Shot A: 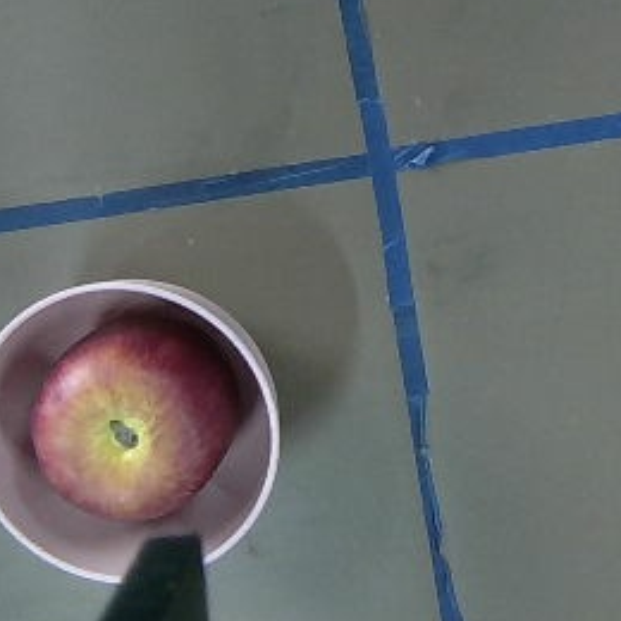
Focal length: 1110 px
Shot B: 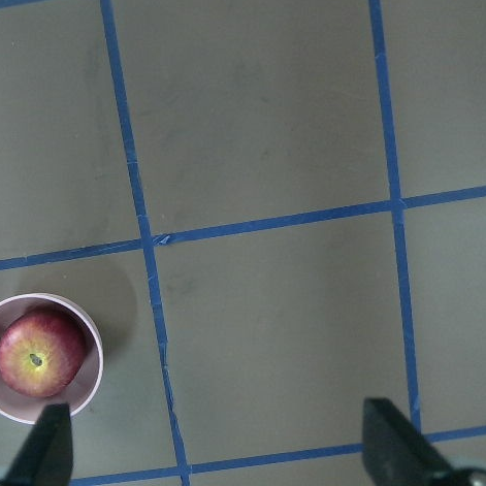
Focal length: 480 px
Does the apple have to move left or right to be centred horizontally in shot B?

right

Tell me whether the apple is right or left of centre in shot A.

left

